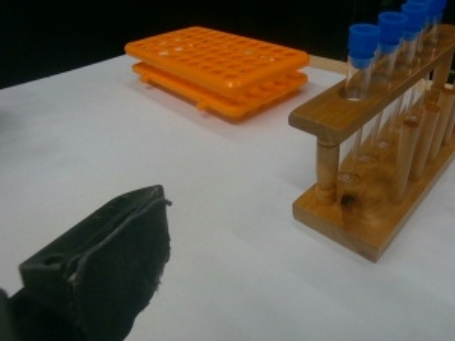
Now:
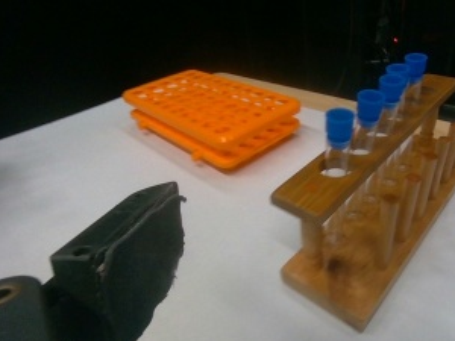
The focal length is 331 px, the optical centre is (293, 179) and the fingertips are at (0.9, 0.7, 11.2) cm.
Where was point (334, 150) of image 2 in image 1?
[355, 73]
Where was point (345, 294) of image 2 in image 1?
[359, 225]
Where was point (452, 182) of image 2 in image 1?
out of view
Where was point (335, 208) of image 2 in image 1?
[357, 127]
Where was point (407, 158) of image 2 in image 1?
[418, 110]
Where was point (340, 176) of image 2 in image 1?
[359, 101]
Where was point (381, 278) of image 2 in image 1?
[395, 211]
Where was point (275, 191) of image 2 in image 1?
[293, 111]
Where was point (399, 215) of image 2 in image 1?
[418, 145]
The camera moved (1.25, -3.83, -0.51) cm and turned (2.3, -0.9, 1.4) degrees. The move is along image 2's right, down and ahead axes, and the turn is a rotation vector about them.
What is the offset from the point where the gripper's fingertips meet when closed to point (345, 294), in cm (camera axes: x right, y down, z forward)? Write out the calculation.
Same point in image 1: (359, 225)
Lens distortion: small
Without the rotation = (359, 225) rotated by (-2.3, 0.9, -1.4) degrees = (366, 237)
Parallax in y = 237 - 294 = -57 px
Pixels from centre = 237 - 179 = 58 px
Depth = (focal length * move down - pixels from centre * move ahead) / parallax = (331 * (-3.83) - 58 * (-0.51)) / (-57) = (-1267.73 - (-29.58)) / (-57) = -1238.15 / (-57) = 21.7 cm
Right of the camera = (x - centre x) * depth / focal length = (345 - 293) * 21.7 / 331 = 3.4 cm
Down from the camera = (y - centre y) * depth / focal length = (294 - 179) * 21.7 / 331 = 7.5 cm
Offset = (right, down, depth) - fingertips = (3.4, 7.5, 21.7) - (0.9, 0.7, 11.2) = (2.5, 6.8, 10.5) cm
Would closing now pinch that exact spot? no
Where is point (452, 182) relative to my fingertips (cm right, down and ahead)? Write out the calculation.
Same point in image 1: out of view, so can't triangulate
Estimated depth ≈ 30.1 cm
Right of the camera = (x - centre x) * depth / focal length = (452 - 293) * 30.1 / 331 = 14.5 cm
Down from the camera = (y - centre y) * depth / focal length = (182 - 179) * 30.1 / 331 = 0.3 cm
Offset = (right, down, depth) - fingertips = (14.5, 0.3, 30.1) - (0.9, 0.7, 11.2) = (13.6, -0.4, 18.9) cm
Would closing now pinch that exact spot? no
